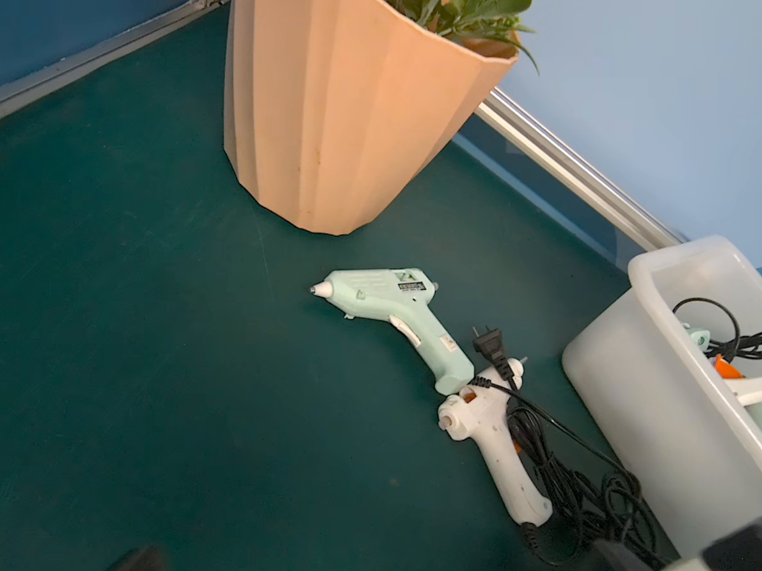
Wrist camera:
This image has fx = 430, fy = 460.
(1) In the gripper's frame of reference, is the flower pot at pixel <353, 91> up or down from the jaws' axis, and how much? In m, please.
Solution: up by 0.08 m
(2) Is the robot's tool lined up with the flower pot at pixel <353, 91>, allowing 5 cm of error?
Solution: no
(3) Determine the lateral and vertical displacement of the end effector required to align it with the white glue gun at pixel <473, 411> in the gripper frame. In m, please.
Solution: right by 0.07 m, then down by 0.12 m
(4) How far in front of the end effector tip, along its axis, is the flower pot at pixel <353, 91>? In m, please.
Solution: 0.21 m
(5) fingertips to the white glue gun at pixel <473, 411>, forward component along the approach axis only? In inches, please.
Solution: 7 in
